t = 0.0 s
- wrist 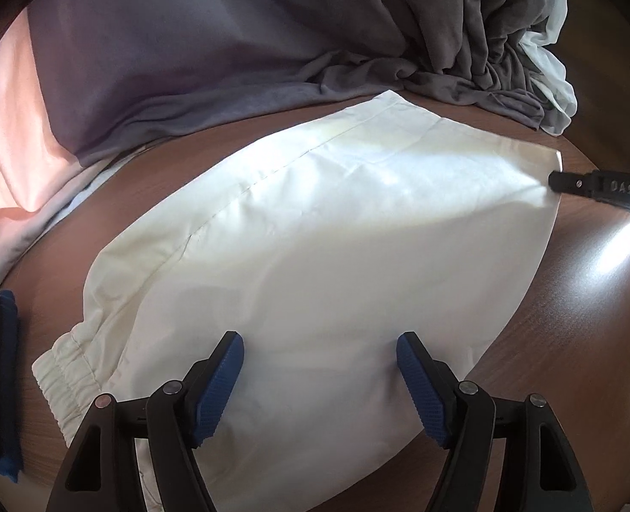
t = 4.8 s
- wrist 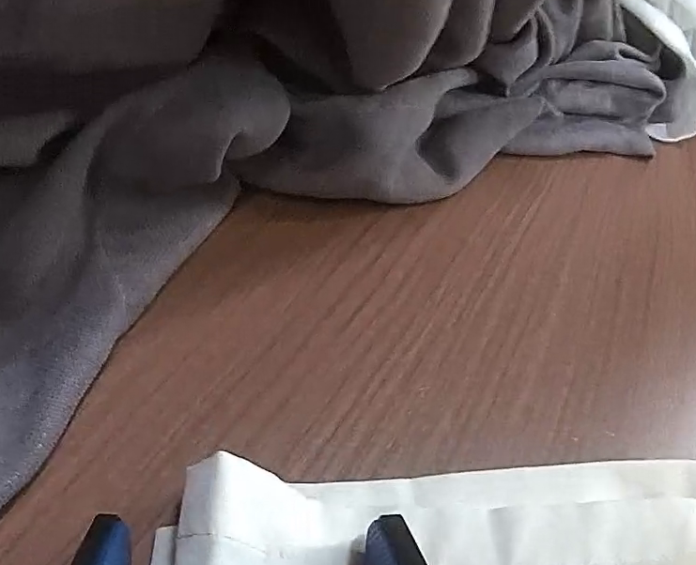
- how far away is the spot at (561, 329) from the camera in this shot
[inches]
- 7.5 inches
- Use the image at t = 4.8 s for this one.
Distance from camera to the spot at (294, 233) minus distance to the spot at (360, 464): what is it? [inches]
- 2.4 inches
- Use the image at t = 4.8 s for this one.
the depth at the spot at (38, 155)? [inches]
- 6.2 inches
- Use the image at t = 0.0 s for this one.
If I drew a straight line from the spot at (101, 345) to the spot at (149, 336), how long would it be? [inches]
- 1.7 inches
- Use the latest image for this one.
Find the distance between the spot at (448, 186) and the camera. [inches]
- 9.1 inches
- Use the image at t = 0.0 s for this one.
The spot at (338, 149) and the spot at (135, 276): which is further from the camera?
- The spot at (338, 149)
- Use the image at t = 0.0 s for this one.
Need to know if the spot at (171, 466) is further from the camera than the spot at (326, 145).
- Nope
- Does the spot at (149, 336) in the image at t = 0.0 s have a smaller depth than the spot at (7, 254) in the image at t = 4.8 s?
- Yep
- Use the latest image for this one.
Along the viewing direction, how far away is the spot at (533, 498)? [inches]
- 5.4 inches
